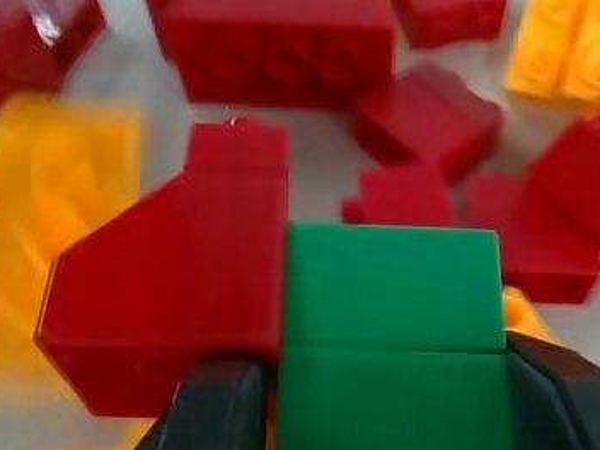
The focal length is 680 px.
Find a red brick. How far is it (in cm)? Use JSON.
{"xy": [162, 300], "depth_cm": 9.1}
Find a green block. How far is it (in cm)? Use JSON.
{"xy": [394, 379], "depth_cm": 9.3}
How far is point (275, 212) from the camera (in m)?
0.10
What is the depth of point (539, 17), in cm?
18.9
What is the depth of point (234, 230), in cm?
9.8
